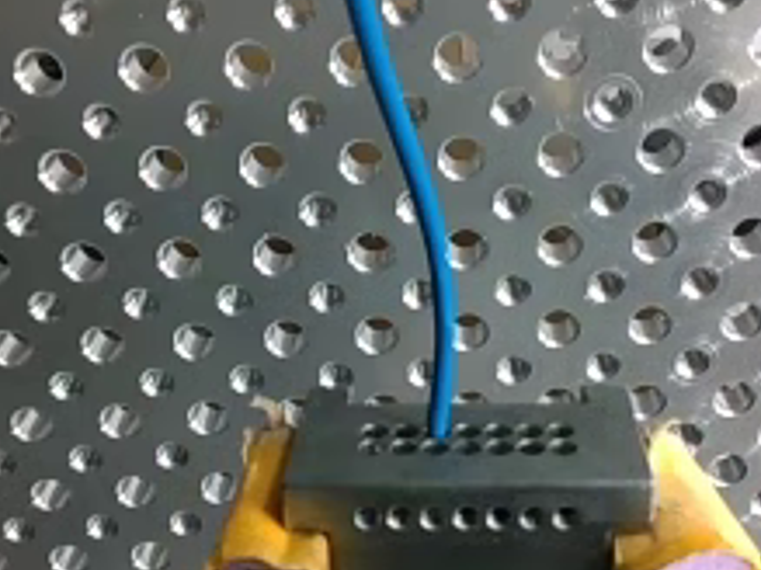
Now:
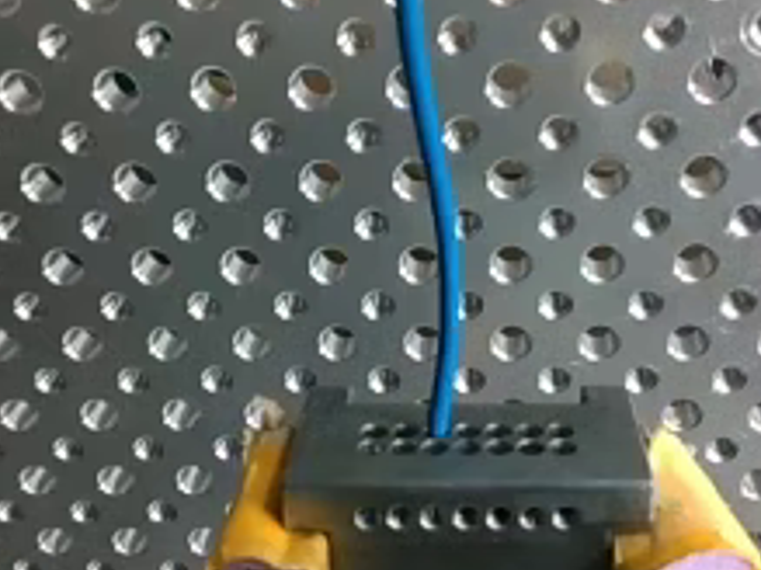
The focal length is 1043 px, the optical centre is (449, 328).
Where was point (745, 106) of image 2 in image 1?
[702, 78]
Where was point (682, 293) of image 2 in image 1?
[642, 274]
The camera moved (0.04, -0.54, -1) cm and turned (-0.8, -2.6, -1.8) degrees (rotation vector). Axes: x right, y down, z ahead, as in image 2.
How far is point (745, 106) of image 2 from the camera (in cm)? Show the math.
Match in image 1: (702, 78)
Lens distortion: small
Without the rotation = (702, 78) rotated by (0.8, 2.6, 1.8) degrees = (762, 68)
Shift in y = 68 - 106 = -38 px
Pixels from centre = 68 - 328 = -260 px
Depth = (focal length * move down - pixels from centre * move ahead) / shift = (1043 * (-0.54) - (-260) * (-1)) / (-38) = (-563.22 - 260) / (-38) = -823.22 / (-38) = 21.7 cm
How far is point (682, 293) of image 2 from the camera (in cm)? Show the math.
Match in image 1: (642, 274)
Lens distortion: small
Without the rotation = (642, 274) rotated by (0.8, 2.6, 1.8) degrees = (693, 266)
Shift in y = 266 - 293 = -27 px
Pixels from centre = 266 - 328 = -62 px
Depth = (focal length * move down - pixels from centre * move ahead) / shift = (1043 * (-0.54) - (-62) * (-1)) / (-27) = (-563.22 - 62) / (-27) = -625.22 / (-27) = 23.2 cm
